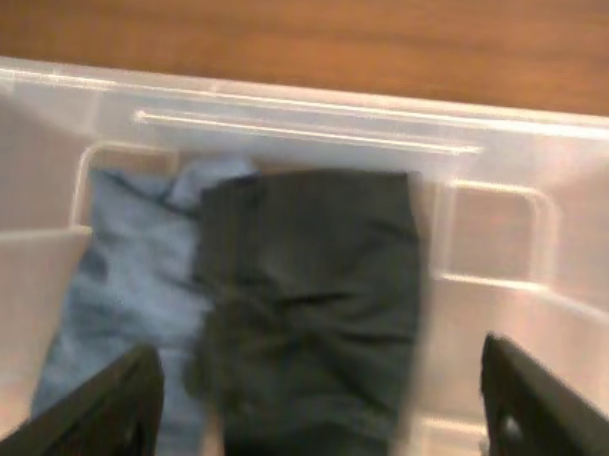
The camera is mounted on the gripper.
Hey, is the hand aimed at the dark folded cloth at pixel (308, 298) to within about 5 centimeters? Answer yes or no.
no

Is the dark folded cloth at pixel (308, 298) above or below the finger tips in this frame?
above

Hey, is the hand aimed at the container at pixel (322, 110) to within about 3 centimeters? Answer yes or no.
yes

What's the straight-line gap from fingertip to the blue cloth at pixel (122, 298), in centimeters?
around 24 centimeters

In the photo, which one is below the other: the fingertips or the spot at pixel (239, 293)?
the fingertips

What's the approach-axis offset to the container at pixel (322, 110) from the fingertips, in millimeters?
around 146 millimeters

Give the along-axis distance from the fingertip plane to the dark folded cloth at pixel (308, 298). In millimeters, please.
around 175 millimeters

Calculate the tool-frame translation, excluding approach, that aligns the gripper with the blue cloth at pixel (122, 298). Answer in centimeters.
12 centimeters left; 11 centimeters down

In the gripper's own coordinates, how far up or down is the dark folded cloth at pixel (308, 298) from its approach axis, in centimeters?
11 centimeters down

